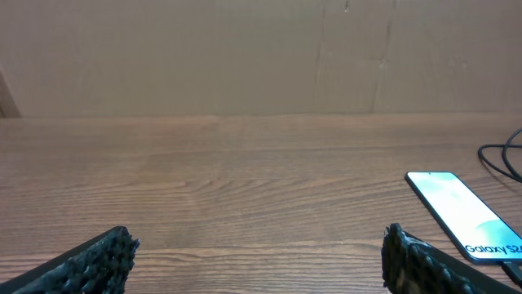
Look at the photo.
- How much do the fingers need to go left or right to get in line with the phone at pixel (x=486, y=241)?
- 25 cm to the right.
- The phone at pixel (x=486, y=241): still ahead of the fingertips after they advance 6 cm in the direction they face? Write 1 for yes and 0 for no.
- 1
